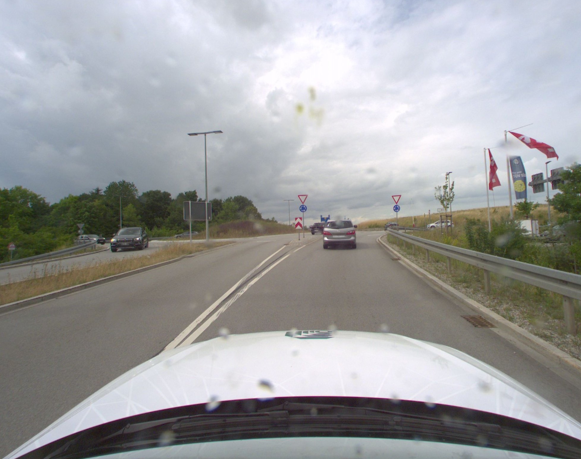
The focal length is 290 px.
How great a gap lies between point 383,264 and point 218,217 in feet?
219

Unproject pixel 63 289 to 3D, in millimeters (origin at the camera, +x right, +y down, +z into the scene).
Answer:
(-5144, 1334, 6895)

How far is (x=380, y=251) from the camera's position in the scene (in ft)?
45.0

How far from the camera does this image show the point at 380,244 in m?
17.1

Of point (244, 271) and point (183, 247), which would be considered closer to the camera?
point (244, 271)

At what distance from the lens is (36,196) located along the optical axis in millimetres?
71276

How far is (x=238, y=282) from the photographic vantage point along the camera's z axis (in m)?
7.50

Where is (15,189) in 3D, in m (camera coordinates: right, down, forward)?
(-61.74, -8.94, 68.27)

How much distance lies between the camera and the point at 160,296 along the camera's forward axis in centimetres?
629

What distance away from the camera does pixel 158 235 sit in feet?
201

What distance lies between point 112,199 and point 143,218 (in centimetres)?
825

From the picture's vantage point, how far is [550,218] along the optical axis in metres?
14.6

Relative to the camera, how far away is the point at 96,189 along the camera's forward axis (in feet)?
271

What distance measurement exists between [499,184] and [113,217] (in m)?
75.6

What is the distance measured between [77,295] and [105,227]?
234 feet

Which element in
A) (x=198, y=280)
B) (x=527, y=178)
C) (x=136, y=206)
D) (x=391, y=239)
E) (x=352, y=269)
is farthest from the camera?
(x=136, y=206)

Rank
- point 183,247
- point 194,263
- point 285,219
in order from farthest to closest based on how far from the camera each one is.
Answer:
1. point 285,219
2. point 183,247
3. point 194,263

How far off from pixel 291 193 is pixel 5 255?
104 ft

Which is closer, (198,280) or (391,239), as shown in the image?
(198,280)

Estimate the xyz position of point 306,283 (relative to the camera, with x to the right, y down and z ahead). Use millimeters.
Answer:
(422, 1319, 7173)

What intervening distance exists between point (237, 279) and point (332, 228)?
7482mm

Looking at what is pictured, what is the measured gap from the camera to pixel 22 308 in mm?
5612

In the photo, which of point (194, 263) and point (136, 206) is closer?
point (194, 263)
